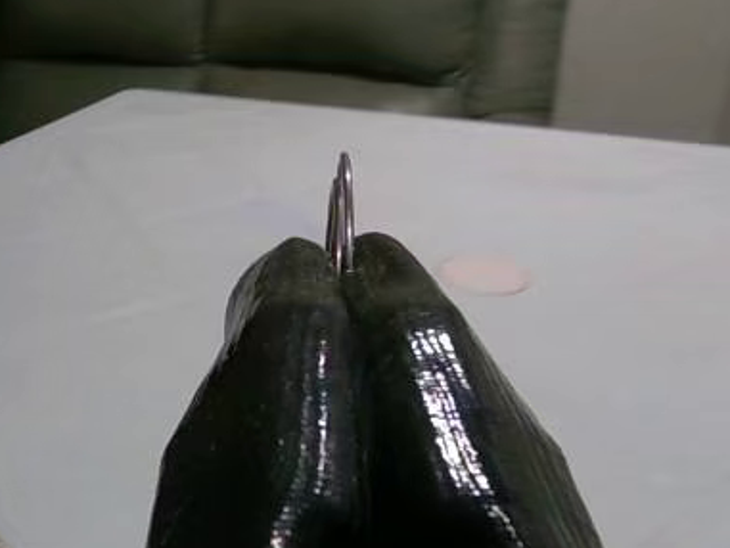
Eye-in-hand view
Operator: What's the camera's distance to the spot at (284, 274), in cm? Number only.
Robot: 8.0
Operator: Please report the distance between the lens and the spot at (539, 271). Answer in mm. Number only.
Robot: 462
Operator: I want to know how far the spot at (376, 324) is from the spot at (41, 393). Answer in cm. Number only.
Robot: 26.5
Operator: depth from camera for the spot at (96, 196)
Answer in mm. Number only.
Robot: 510
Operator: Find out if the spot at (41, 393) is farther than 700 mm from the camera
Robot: nope
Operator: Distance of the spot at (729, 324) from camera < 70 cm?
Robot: yep
